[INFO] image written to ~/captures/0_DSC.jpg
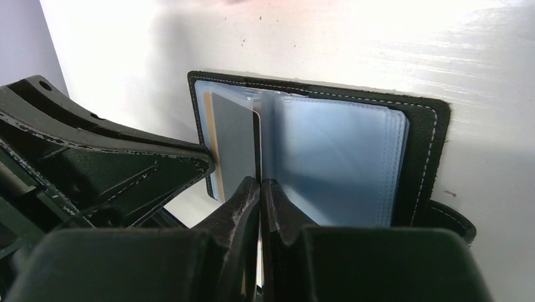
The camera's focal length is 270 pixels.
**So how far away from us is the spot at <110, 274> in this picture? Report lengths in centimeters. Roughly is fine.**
Approximately 3 centimetres.

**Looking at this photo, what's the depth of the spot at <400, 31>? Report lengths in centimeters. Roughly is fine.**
Depth: 10 centimetres.

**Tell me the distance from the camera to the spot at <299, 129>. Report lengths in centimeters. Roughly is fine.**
The spot at <299, 129> sits about 13 centimetres away.

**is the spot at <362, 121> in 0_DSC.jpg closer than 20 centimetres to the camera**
yep

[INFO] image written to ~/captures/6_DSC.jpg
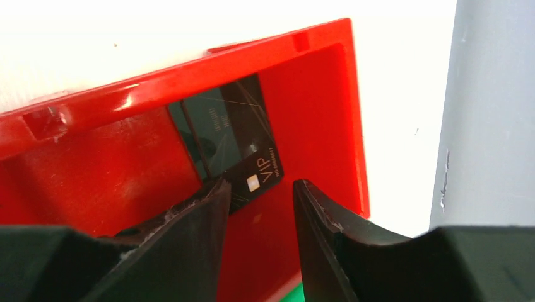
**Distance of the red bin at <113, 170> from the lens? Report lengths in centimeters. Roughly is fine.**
It's roughly 15 centimetres from the lens.

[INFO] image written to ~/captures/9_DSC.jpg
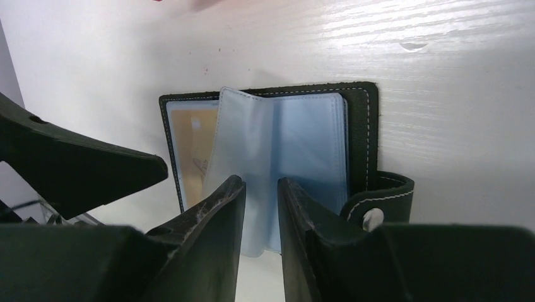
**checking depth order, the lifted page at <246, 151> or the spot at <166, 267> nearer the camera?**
the spot at <166, 267>

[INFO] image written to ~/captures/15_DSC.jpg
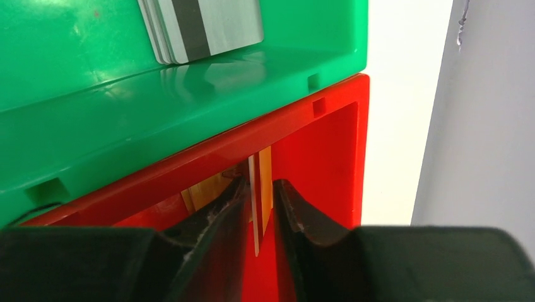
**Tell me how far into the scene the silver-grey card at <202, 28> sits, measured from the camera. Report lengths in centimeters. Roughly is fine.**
Maybe 13 centimetres.

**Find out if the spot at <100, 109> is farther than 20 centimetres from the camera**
nope

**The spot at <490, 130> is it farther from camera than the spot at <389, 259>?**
yep

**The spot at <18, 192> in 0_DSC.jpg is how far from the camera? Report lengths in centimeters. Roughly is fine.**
14 centimetres.

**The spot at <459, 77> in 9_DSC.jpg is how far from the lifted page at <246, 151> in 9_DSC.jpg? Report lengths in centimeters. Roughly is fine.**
10 centimetres

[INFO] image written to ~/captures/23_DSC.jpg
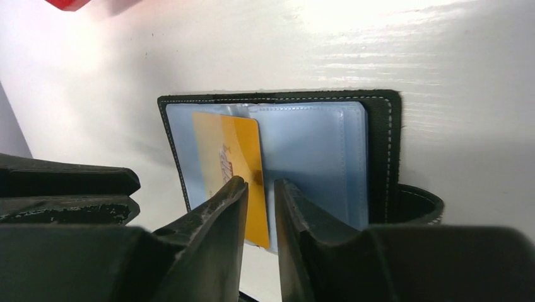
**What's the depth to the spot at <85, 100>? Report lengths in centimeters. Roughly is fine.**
28 centimetres or so.

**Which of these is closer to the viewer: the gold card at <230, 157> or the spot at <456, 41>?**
The spot at <456, 41> is closer to the camera.

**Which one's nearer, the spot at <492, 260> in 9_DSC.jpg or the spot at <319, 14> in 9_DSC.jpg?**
The nearer one is the spot at <492, 260> in 9_DSC.jpg.

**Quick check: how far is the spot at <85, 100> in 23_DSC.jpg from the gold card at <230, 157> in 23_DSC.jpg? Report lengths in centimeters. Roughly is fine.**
Around 21 centimetres, point to point.

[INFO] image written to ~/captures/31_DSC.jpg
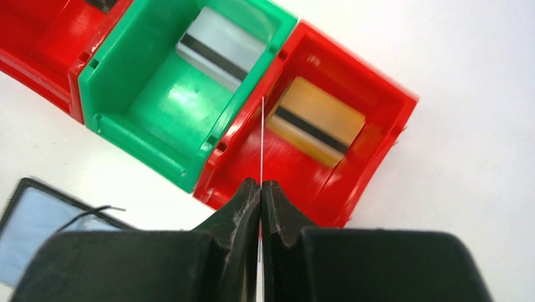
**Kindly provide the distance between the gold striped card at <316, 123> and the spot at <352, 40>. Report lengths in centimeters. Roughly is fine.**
Roughly 11 centimetres in a straight line.

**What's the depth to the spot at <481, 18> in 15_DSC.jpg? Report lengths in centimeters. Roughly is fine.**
32 centimetres from the camera.

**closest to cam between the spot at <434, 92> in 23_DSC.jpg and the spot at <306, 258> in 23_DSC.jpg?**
The spot at <306, 258> in 23_DSC.jpg, by the look of it.

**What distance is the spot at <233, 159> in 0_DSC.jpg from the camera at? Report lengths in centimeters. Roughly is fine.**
It's roughly 17 centimetres from the lens.

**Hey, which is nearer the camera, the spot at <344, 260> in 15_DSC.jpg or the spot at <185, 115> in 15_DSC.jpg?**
The spot at <344, 260> in 15_DSC.jpg is nearer the lens.

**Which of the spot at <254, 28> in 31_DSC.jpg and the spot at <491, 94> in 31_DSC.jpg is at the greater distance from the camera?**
The spot at <491, 94> in 31_DSC.jpg, by depth.

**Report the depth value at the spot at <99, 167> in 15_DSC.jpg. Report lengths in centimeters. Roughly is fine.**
About 7 centimetres.

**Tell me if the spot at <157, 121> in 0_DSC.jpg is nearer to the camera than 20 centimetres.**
nope

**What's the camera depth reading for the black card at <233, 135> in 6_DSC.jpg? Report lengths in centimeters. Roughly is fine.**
That's 18 centimetres.

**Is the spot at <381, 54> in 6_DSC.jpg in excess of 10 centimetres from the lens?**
yep

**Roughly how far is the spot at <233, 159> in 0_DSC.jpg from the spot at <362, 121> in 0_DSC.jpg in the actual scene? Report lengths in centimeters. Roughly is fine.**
Around 9 centimetres, point to point.

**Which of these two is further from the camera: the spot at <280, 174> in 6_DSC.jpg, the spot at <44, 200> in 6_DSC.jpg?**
The spot at <280, 174> in 6_DSC.jpg is deeper.

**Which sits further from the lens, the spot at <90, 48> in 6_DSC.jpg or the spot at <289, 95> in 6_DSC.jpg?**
Probably the spot at <289, 95> in 6_DSC.jpg.

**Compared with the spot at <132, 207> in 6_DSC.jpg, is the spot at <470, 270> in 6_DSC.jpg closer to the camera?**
yep

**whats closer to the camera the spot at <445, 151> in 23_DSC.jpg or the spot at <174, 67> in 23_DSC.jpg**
I'd say the spot at <445, 151> in 23_DSC.jpg.

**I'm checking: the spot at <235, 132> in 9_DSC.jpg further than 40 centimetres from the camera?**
nope

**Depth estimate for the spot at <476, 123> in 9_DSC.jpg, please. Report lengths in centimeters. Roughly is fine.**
Roughly 10 centimetres.

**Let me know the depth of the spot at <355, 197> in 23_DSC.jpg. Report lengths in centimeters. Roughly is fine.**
It's roughly 13 centimetres from the lens.

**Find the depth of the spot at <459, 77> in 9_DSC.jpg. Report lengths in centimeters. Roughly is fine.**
It's about 10 centimetres away.

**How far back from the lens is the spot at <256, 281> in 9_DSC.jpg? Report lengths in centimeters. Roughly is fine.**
20 centimetres from the camera.

